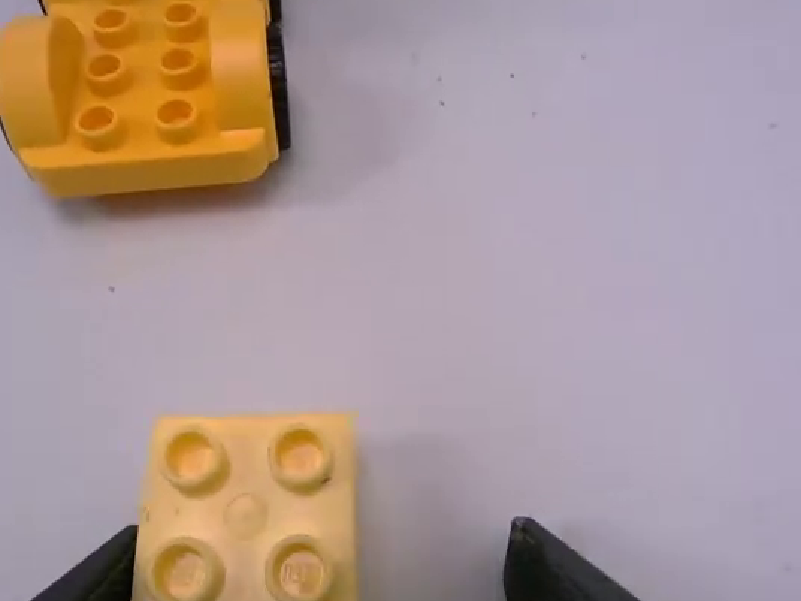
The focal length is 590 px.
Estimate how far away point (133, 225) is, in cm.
13.9
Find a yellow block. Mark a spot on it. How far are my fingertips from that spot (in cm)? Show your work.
Where the fingertips would meet: at (328, 555), depth ~ 9.5 cm
Yellow block: at (244, 573), depth ~ 8.1 cm
Ahead = object depth - fingertip depth = 8.1 - 9.5 = -1.4 cm
Right of the fingertips ~ -1.2 cm
Down from the fingertips ~ -0.3 cm
Straight-line distance = sqrt(ahead**2 + right**2 + down**2) = sqrt((-1.4)**2 + (-1.2)**2 + (-0.3)**2) = 1.9 cm
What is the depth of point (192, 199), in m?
0.141
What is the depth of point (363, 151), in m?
0.147
